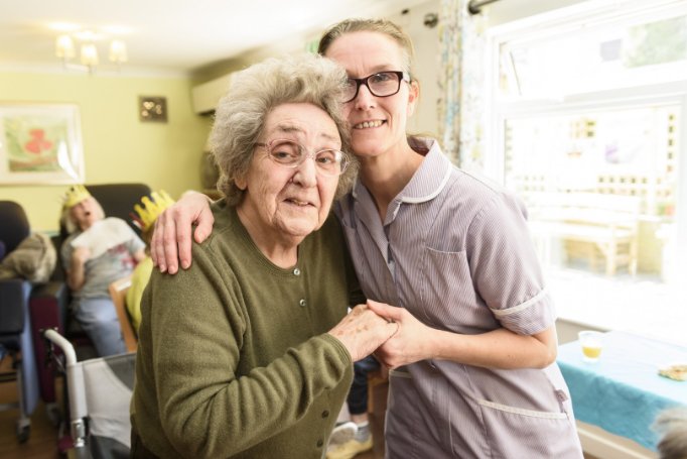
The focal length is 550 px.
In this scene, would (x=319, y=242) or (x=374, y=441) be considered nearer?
(x=319, y=242)

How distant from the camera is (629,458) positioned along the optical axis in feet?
9.05

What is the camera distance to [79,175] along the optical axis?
6.78m

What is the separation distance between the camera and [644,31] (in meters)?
2.93

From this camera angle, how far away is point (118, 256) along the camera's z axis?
3914 mm

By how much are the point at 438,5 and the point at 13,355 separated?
11.6ft

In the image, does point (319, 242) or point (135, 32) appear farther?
point (135, 32)

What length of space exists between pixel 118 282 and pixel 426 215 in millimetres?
1986

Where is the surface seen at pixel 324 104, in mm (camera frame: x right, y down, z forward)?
(-35, -237, 1052)

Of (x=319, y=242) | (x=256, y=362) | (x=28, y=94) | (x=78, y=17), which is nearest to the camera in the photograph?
(x=256, y=362)

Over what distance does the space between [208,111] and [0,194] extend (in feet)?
8.54

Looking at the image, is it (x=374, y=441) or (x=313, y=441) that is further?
(x=374, y=441)

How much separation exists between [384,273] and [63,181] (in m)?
6.53

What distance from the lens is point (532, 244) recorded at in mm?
1068

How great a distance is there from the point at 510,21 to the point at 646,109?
38.2 inches

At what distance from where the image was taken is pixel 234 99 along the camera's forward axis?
1.04m

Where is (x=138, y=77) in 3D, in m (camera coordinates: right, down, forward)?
(-2.61, -1.93, 7.05)

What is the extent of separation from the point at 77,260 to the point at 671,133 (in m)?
3.69

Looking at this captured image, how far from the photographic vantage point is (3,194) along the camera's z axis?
648 cm

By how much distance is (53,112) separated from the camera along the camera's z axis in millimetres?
6590

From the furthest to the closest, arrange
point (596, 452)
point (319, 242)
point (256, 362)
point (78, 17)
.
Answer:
point (78, 17) > point (596, 452) > point (319, 242) > point (256, 362)

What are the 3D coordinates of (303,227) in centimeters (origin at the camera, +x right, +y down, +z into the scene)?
(-7, 0, 103)

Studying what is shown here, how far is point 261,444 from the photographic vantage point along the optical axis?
3.47ft
